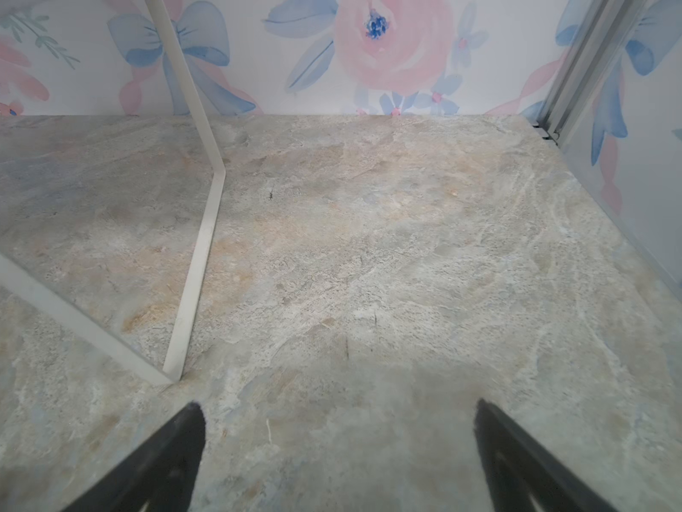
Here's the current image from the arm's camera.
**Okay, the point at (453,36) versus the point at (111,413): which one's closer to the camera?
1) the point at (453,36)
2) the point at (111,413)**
2

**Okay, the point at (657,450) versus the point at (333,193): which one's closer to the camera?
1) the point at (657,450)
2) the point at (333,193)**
1

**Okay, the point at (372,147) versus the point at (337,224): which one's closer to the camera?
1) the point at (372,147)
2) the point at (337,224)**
2

